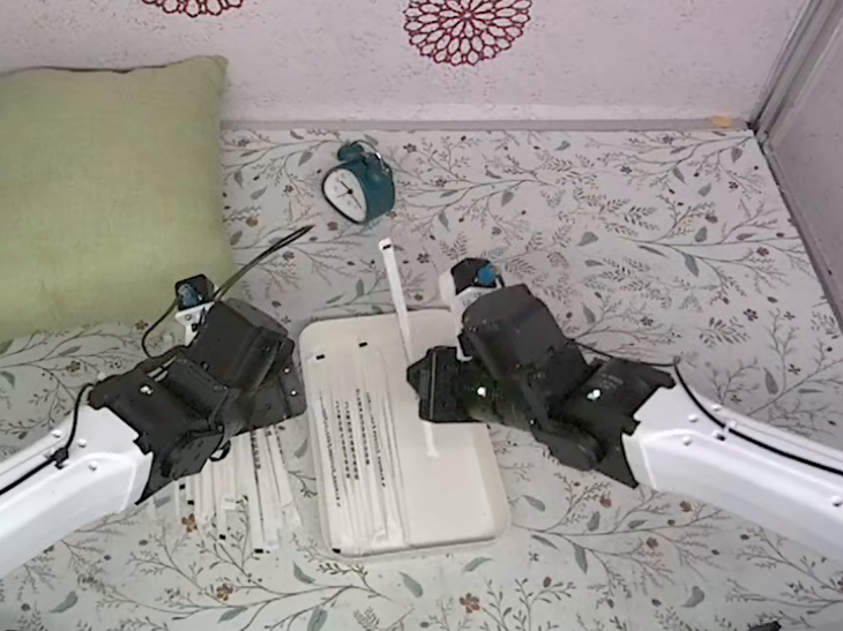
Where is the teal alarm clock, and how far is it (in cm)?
(360, 186), 108.2 cm
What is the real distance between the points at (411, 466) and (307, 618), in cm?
18.6
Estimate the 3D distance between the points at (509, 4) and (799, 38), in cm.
39.7
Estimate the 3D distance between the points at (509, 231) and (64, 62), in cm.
64.8
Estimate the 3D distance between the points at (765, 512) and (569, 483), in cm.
40.2
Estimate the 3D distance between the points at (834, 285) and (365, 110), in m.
0.674
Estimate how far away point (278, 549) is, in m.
0.859
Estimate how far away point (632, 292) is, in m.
1.066
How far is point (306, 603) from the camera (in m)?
0.831
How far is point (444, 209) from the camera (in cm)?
115.4
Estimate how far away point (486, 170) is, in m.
1.195
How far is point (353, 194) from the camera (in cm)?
110.5
